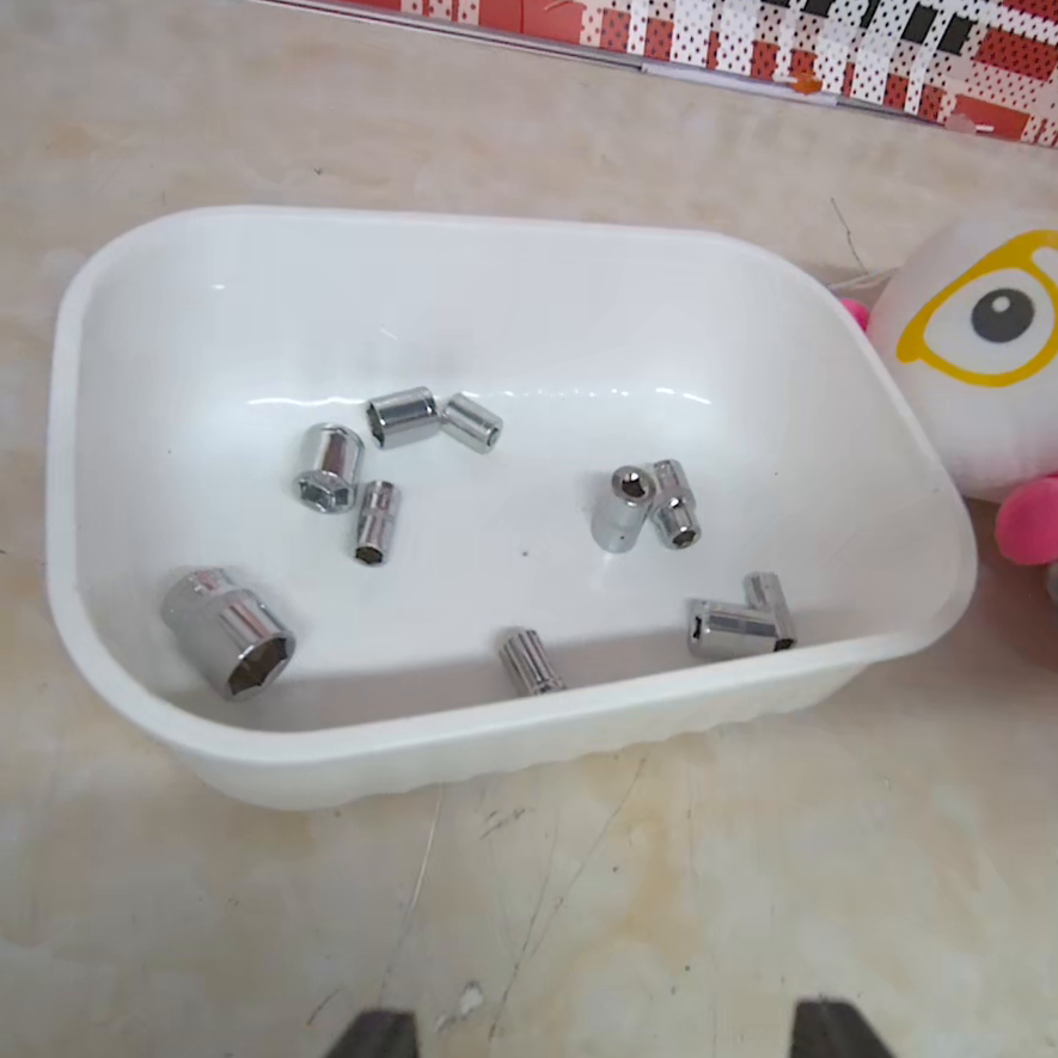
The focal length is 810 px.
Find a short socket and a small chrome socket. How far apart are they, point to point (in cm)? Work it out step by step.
Short socket: at (233, 641), depth: about 21.3 cm
Small chrome socket: at (401, 416), depth: about 27.9 cm
Difference in the image plane: about 7.4 cm
Depth difference = 27.9 - 21.3 = 6.6 cm
Straight-line distance = sqrt(difference in the image plane^2 + depth difference^2) = sqrt(7.4^2 + 6.6^2) = 9.9 cm
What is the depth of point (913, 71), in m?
0.60
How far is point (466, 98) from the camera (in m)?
0.43
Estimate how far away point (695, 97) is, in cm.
49.7
